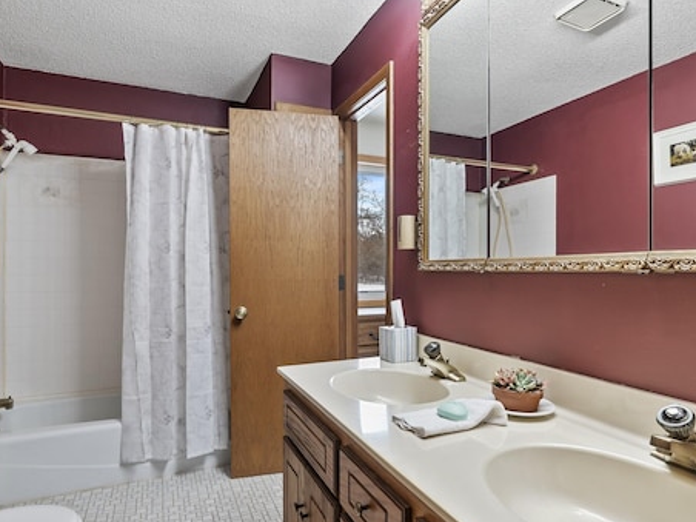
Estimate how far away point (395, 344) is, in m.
1.69
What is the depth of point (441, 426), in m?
0.98
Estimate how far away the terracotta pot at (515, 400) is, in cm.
104.9
